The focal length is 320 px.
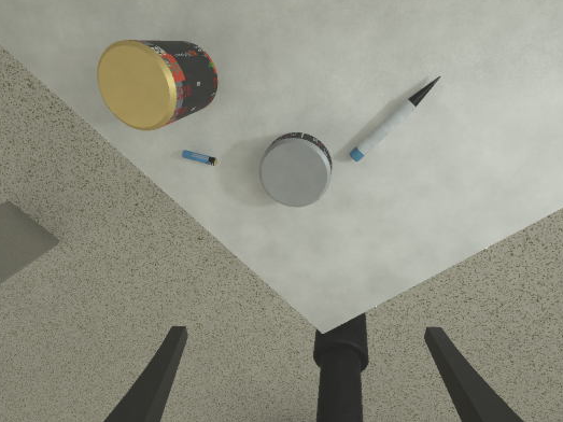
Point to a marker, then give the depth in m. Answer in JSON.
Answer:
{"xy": [390, 123], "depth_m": 0.343}

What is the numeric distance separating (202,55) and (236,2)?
0.062 m

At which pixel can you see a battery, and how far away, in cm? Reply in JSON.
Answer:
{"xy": [199, 157], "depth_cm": 40.7}

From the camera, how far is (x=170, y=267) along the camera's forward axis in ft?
5.198

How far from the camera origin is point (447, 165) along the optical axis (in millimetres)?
366

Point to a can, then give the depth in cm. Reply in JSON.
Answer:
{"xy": [296, 169], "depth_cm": 36.4}

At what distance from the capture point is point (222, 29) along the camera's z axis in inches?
13.56

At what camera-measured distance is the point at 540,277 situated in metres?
1.249

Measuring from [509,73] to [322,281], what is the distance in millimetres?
331

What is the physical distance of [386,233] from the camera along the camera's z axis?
1.372ft

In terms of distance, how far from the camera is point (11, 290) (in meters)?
1.904

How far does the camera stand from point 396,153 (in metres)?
0.370

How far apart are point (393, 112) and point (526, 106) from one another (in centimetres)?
13.1

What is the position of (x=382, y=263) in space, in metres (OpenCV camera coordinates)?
(0.141, 0.073, 0.440)

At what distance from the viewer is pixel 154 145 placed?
42.2 cm

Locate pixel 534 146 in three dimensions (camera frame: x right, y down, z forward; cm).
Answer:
(27.0, -6.8, 34.1)

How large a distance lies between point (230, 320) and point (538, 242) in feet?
4.617
